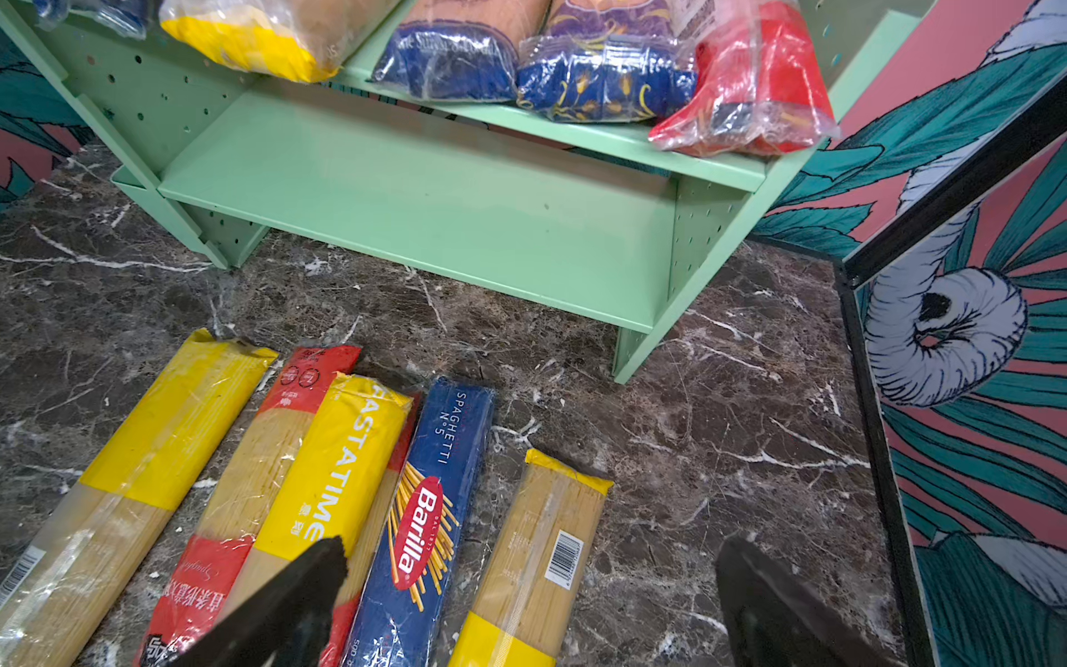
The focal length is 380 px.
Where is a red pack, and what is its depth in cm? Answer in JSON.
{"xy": [764, 112], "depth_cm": 16.2}
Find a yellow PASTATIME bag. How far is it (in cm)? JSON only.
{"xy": [324, 501], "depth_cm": 30.0}
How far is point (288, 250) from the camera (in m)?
0.49
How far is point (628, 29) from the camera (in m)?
0.17
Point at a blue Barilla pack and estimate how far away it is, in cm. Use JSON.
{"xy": [394, 628], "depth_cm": 28.7}
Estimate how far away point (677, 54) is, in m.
0.17
